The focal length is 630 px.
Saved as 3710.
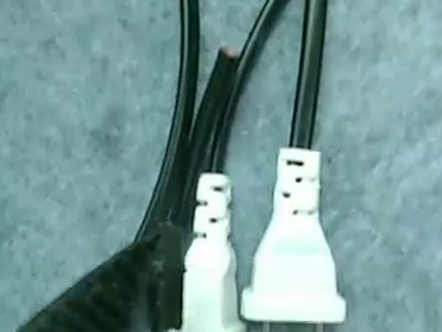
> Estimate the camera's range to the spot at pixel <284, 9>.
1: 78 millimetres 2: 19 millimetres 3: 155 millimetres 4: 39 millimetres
3
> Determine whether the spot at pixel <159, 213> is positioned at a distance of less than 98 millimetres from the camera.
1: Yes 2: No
2
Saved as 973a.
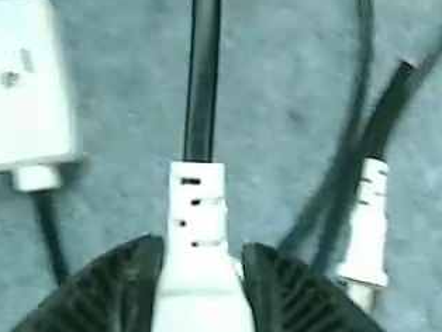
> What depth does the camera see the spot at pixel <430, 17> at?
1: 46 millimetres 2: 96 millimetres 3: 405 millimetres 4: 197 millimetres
4
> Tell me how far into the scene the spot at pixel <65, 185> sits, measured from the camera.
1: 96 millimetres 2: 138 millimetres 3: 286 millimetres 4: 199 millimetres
4
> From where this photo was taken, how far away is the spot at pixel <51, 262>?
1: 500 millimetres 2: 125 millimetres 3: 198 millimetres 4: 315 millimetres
3
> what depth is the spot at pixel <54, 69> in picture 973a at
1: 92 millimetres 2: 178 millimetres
2
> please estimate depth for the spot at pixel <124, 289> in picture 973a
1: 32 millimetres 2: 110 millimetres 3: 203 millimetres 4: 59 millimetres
2
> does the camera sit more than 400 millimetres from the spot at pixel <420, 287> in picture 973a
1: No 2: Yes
1
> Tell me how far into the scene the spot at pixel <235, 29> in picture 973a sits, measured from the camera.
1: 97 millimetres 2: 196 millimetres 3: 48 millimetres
2
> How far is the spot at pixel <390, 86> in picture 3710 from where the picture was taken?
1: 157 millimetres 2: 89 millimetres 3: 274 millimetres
1
